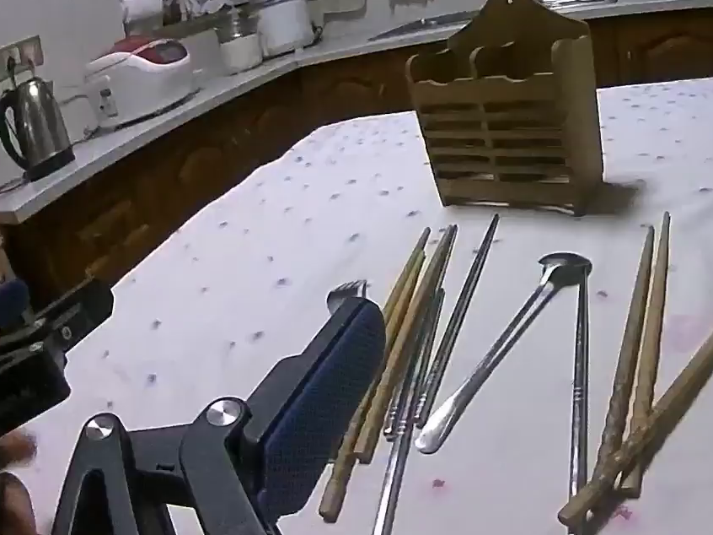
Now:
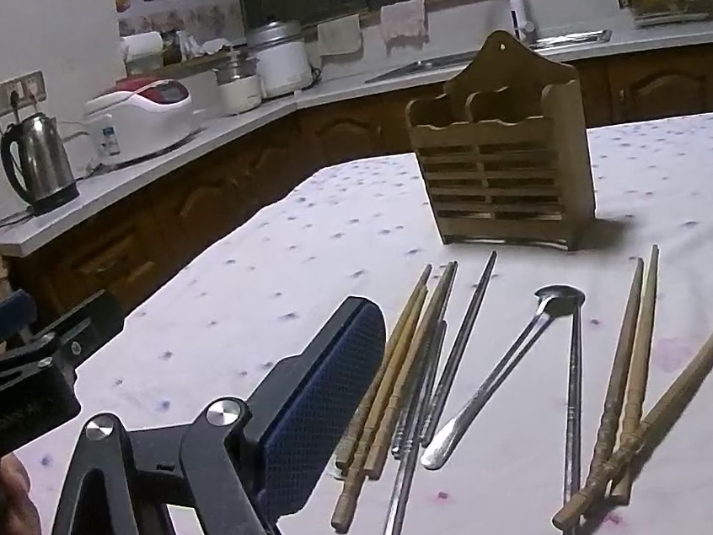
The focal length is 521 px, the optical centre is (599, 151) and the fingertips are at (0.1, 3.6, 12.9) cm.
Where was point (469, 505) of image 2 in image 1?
[466, 494]
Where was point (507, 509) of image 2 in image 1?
[508, 498]
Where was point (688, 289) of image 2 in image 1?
[703, 261]
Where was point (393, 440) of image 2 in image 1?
[385, 420]
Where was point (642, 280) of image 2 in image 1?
[653, 250]
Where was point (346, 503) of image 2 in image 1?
[335, 489]
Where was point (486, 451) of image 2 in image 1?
[486, 433]
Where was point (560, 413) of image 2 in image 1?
[566, 394]
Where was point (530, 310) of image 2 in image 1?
[534, 279]
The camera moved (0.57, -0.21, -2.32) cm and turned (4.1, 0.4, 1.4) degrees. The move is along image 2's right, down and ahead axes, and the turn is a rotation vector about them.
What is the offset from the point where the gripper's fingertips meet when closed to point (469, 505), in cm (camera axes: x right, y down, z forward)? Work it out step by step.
Same point in image 1: (466, 494)
Lens distortion: too large to triangulate
Depth by eye ≈ 19.3 cm
Right of the camera ≈ -6.0 cm
Down from the camera ≈ 16.2 cm
Offset = (right, down, depth) − fingertips = (-6.0, 16.2, 19.3) − (0.1, 3.6, 12.9) = (-6.1, 12.6, 6.4) cm
Between the fingers? no
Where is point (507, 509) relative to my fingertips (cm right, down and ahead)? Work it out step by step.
Same point in image 1: (508, 498)
Lens distortion: too large to triangulate
Depth by eye ≈ 19.0 cm
Right of the camera ≈ -4.1 cm
Down from the camera ≈ 16.0 cm
Offset = (right, down, depth) − fingertips = (-4.1, 16.0, 19.0) − (0.1, 3.6, 12.9) = (-4.2, 12.4, 6.1) cm
Between the fingers? no
